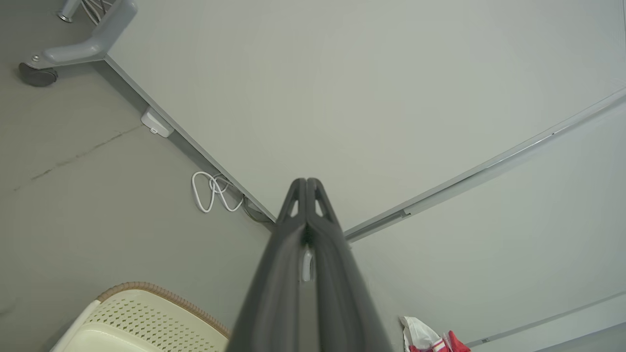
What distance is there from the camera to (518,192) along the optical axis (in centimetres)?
81.9

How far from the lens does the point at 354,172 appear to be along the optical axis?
0.81 meters

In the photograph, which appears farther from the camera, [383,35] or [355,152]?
[355,152]

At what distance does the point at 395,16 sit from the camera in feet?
1.91

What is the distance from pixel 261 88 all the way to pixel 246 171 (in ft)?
0.94

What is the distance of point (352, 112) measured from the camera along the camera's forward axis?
2.314 ft

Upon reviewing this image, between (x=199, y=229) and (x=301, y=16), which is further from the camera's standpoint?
(x=199, y=229)

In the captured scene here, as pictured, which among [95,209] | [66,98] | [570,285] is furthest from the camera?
[570,285]

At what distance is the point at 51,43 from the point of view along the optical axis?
588 millimetres

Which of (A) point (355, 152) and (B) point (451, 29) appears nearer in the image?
(B) point (451, 29)

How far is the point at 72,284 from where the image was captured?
1.313 ft

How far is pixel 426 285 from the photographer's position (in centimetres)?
109.4

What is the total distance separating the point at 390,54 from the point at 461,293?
1.14 meters

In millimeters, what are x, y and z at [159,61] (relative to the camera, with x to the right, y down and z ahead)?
(-425, -298, 645)

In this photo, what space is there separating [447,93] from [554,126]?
0.37 m

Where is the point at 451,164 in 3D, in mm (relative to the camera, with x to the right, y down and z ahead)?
(456, -16, 782)

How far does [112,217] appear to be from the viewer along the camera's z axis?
1.691 ft

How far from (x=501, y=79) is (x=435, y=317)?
1185 millimetres

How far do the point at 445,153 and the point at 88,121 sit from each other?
101.2cm

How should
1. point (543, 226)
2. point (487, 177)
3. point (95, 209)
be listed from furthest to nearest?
point (543, 226) > point (487, 177) > point (95, 209)

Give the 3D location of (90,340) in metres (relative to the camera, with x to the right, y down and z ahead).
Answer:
(-0.371, 0.287, 0.370)

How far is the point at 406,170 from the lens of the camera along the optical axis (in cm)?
79.9

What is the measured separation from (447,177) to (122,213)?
94.2 cm
